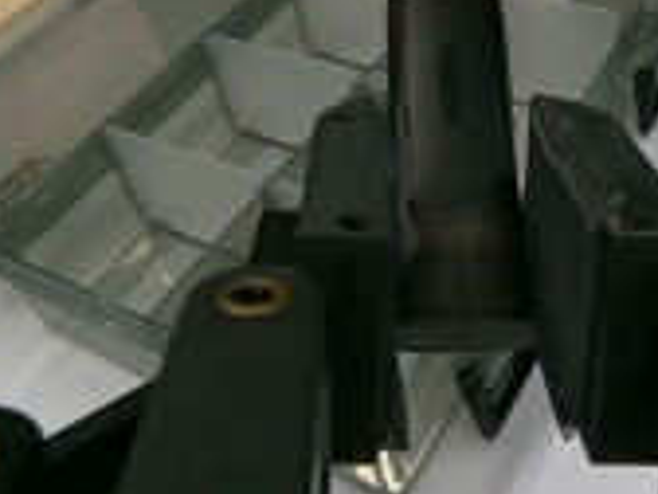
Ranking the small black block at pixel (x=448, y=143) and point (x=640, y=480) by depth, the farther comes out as point (x=640, y=480).
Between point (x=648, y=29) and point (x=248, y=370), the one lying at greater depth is point (x=648, y=29).
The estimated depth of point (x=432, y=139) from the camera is 10.3 cm.
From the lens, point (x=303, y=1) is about 30.7 cm away.
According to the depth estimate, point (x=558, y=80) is 26.6 cm from the camera.
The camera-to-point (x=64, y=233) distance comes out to 25.9 cm.
